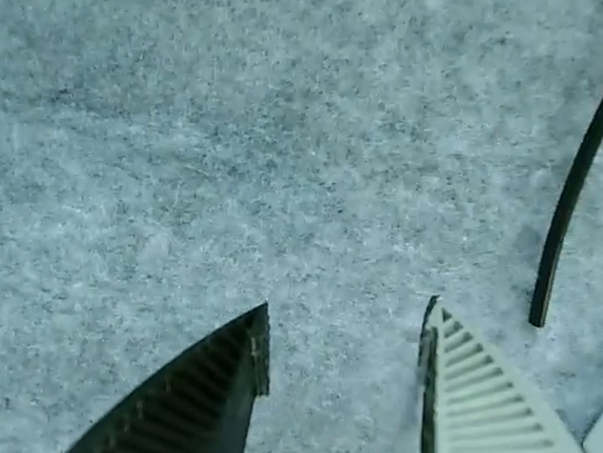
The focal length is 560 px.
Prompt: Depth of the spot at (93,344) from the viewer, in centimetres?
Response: approximately 16.6 cm

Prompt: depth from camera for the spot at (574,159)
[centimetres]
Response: approximately 14.8 cm

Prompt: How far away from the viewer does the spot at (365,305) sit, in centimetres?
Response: approximately 16.0 cm

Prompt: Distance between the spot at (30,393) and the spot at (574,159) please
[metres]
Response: approximately 0.169 m

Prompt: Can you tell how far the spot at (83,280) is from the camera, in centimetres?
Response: approximately 16.2 cm

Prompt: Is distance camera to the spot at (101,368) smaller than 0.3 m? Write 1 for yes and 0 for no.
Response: 1

